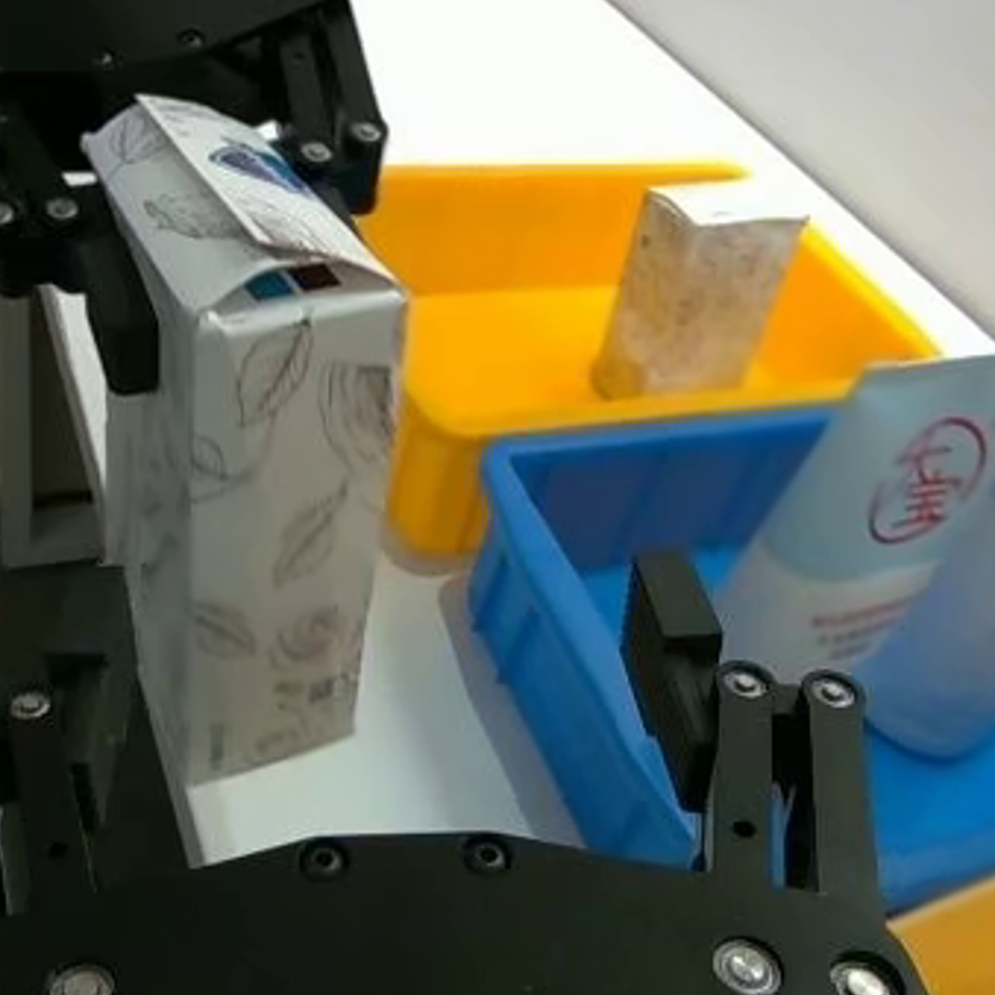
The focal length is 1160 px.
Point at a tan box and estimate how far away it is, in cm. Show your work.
Position in the image: (705, 289)
Edges: (620, 284), (766, 326)
Apparent span = sqrt((766 - 620)**2 + (326 - 284)**2) = 152 px
Actual span ~ 6.3 cm
Distance from the camera = focal length * actual span / apparent span = 1160 * 6.3 / 152 = 48.1 cm
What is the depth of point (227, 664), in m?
0.191
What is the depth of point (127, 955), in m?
0.113
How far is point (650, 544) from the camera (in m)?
0.427
